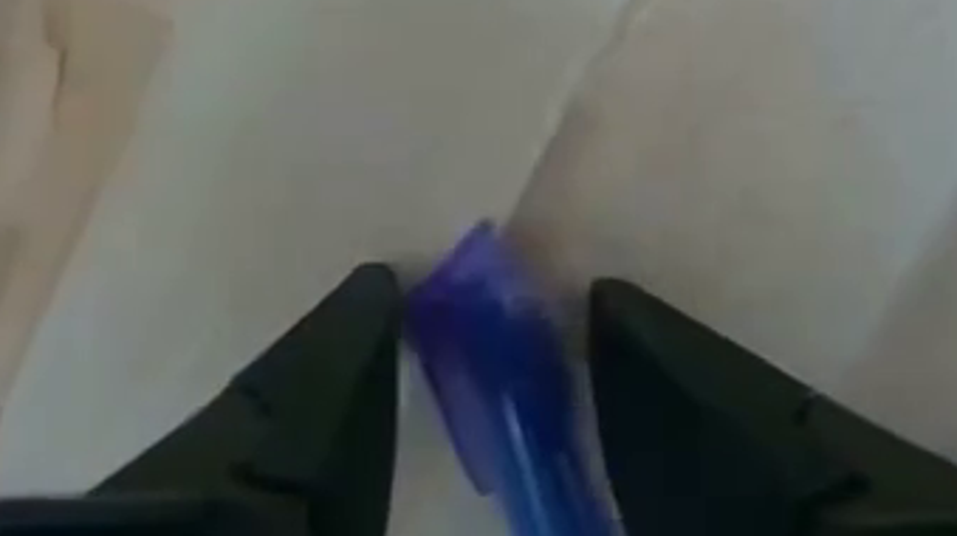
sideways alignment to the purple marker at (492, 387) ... left 2 mm
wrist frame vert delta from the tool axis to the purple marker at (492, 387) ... down 3 mm
